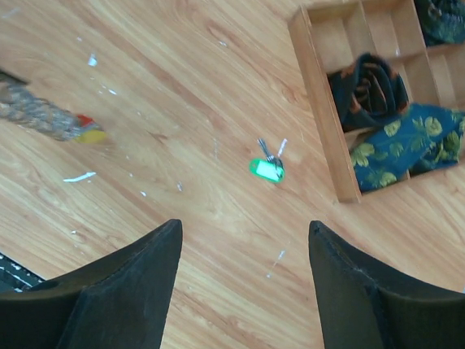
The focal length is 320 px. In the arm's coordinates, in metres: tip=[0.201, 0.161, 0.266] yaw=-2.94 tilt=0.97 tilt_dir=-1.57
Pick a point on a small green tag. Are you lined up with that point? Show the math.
Small green tag: at (261, 167)
Spot straight below the gripper: (194, 218)
Offset right in the image ≈ 0.085 m
Offset up in the image ≈ 0.065 m
Image right, in the arm's axes = (cos(yaw), sin(yaw)) = (cos(-2.94), sin(-2.94)) = (-0.980, -0.200)
Image up, in the arm's axes = (-sin(yaw), cos(yaw)) = (0.200, -0.980)
Move = offset right · image right + offset up · image up = 0.085 · (-0.980, -0.200) + 0.065 · (0.200, -0.980) = (-0.070, -0.081) m
New position = tip + move = (0.201, 0.161) + (-0.070, -0.081) = (0.131, 0.080) m
Length of the move = √((-0.070)² + (-0.081)²) = 0.107 m
Lined up (within 0.02 m)? 0.107 ≥ 0.02, so no
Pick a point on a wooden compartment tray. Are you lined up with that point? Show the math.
Wooden compartment tray: at (331, 33)
Spot straight below the gripper: (194, 218)
Offset right in the image ≈ 0.186 m
Offset up in the image ≈ 0.263 m
Image right, in the arm's axes = (cos(yaw), sin(yaw)) = (cos(-2.94), sin(-2.94)) = (-0.980, -0.200)
Image up, in the arm's axes = (-sin(yaw), cos(yaw)) = (0.200, -0.980)
Move = offset right · image right + offset up · image up = 0.186 · (-0.980, -0.200) + 0.263 · (0.200, -0.980) = (-0.130, -0.295) m
New position = tip + move = (0.201, 0.161) + (-0.130, -0.295) = (0.071, -0.134) m
Length of the move = √((-0.130)² + (-0.295)²) = 0.322 m
Lined up (within 0.02 m)? 0.322 ≥ 0.02, so no
